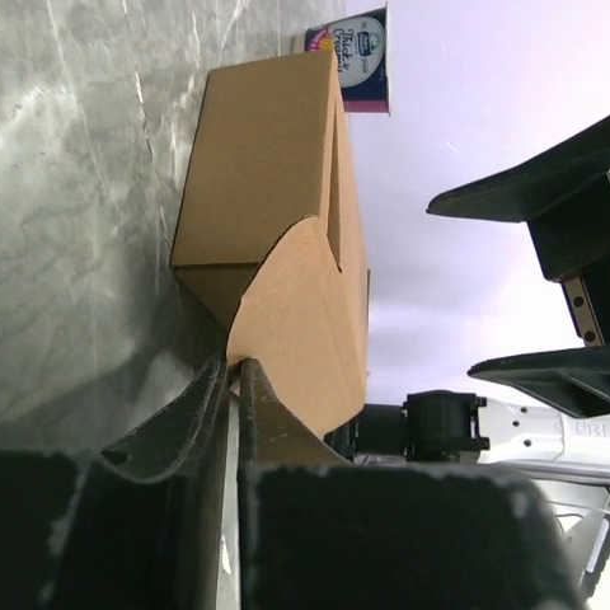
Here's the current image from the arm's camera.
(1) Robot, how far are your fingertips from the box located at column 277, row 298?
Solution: Close to 2.5 cm.
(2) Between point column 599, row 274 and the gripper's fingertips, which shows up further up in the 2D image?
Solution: Point column 599, row 274 is further up in the 2D image.
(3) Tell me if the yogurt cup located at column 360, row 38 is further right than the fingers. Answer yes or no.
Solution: yes
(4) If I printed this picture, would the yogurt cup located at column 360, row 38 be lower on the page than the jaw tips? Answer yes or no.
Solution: No.
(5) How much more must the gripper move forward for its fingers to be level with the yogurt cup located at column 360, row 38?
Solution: About 25.7 cm along the axis.
